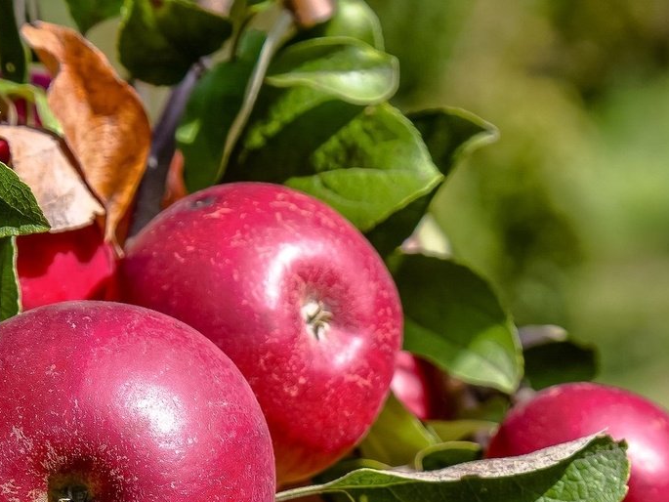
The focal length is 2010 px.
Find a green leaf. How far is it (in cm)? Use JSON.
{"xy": [493, 500], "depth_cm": 46.2}
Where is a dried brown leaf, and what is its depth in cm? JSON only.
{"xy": [95, 119], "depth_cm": 50.5}
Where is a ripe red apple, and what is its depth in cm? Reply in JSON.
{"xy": [101, 478], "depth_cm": 41.4}
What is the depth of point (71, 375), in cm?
41.0
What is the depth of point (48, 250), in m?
0.480
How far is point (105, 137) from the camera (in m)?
0.504
